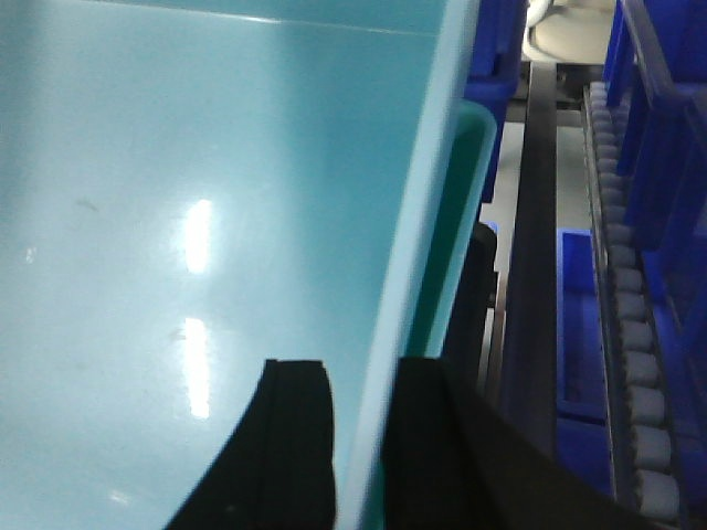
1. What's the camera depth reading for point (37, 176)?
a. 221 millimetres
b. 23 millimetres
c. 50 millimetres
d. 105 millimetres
a
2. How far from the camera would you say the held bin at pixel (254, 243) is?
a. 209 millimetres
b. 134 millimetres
a
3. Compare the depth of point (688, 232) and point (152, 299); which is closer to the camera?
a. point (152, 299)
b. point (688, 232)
a
